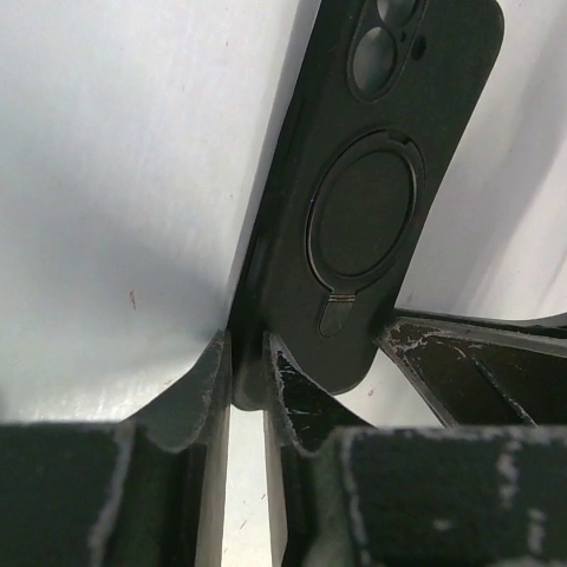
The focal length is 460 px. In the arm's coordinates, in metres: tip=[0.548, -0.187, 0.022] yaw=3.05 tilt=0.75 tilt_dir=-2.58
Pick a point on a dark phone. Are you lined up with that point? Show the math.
Dark phone: at (395, 71)
Going straight down, the gripper lands at: (243, 337)
Error right in the image ≈ 0.047 m
Error up in the image ≈ 0.079 m
Image right, in the arm's axes = (cos(yaw), sin(yaw)) = (cos(3.05), sin(3.05)) = (-0.996, 0.091)
Image up, in the arm's axes = (-sin(yaw), cos(yaw)) = (-0.091, -0.996)
Move = error right × image right + error up × image up = 0.047 × (-0.996, 0.091) + 0.079 × (-0.091, -0.996) = (-0.054, -0.074) m
New position = tip + move = (0.548, -0.187) + (-0.054, -0.074) = (0.494, -0.261) m
Distance to move = √((-0.054)² + (-0.074)²) = 0.092 m
Lined up (within 0.02 m)? 0.092 ≥ 0.02, so no
